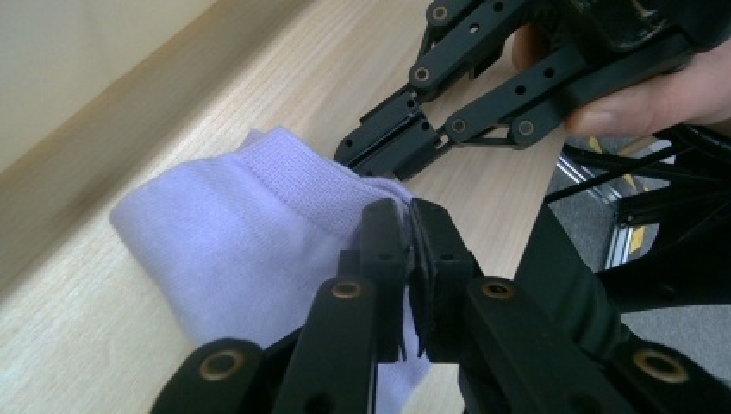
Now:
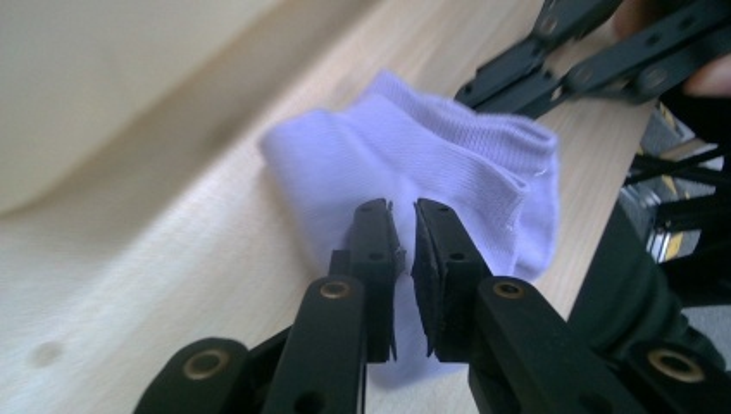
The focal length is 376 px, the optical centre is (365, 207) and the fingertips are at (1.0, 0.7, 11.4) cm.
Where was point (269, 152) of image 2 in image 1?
[123, 223]
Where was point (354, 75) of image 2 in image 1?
[233, 132]
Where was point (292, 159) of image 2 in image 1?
[151, 227]
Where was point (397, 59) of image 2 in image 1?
[283, 111]
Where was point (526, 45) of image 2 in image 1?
[403, 96]
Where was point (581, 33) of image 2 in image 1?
[473, 73]
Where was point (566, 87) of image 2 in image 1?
[448, 135]
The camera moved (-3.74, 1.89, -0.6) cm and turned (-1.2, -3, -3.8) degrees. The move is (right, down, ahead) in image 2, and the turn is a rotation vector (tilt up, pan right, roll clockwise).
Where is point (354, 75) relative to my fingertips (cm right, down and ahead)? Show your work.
Match in image 1: (233, 132)
Lens distortion: small
Without the rotation = (233, 132) rotated by (1.2, 3, 3.8) degrees = (260, 117)
Disparity in x = 260 - 354 = -94 px
Pixels from centre = 260 - 365 = -105 px
Depth = (focal length × move right - pixels from centre × move ahead) / disparity = (376 × (-3.74) - (-105) × (-0.6)) / (-94) = (-1406.24 - 63) / (-94) = -1469.24 / (-94) = 15.6 cm
Right of the camera = (x - centre x) × depth / focal length = (354 - 365) × 15.6 / 376 = -0.5 cm
Down from the camera = (y - centre y) × depth / focal length = (75 - 207) × 15.6 / 376 = -5.5 cm
Offset = (right, down, depth) - fingertips = (-0.5, -5.5, 15.6) - (1.0, 0.7, 11.4) = (-1.5, -6.2, 4.2) cm
Between the fingers? no
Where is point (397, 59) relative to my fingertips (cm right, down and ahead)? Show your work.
Match in image 1: (283, 111)
Lens distortion: small
Without the rotation = (283, 111) rotated by (1.2, 3, 3.8) degrees = (310, 99)
Disparity in x = 310 - 397 = -87 px
Pixels from centre = 310 - 365 = -55 px
Depth = (focal length × move right - pixels from centre × move ahead) / disparity = (376 × (-3.74) - (-55) × (-0.6)) / (-87) = (-1406.24 - 33) / (-87) = -1439.24 / (-87) = 16.5 cm
Right of the camera = (x - centre x) × depth / focal length = (397 - 365) × 16.5 / 376 = 1.4 cm
Down from the camera = (y - centre y) × depth / focal length = (59 - 207) × 16.5 / 376 = -6.5 cm
Offset = (right, down, depth) - fingertips = (1.4, -6.5, 16.5) - (1.0, 0.7, 11.4) = (0.4, -7.2, 5.1) cm
Between the fingers? no
